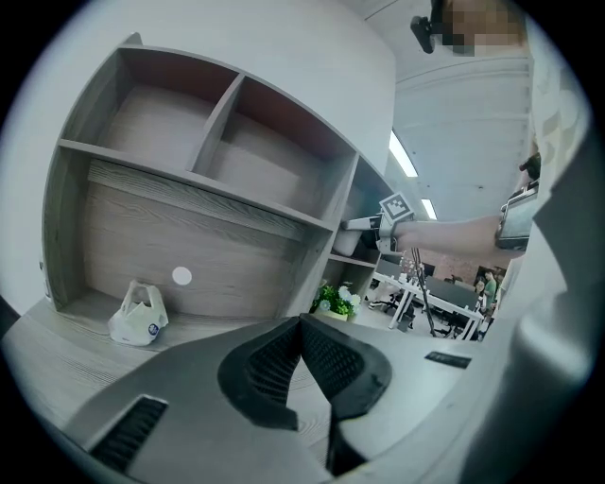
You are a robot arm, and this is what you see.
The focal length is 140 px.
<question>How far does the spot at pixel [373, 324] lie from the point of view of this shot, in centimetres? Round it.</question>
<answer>206 centimetres</answer>
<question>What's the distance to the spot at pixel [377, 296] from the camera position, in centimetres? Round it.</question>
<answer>283 centimetres</answer>
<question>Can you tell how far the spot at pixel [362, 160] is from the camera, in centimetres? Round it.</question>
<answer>35 centimetres</answer>
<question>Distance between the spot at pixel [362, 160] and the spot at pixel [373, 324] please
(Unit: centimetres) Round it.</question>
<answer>258 centimetres</answer>
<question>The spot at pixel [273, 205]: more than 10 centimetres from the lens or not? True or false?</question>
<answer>true</answer>
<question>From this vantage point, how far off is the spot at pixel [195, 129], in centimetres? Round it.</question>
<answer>23 centimetres</answer>
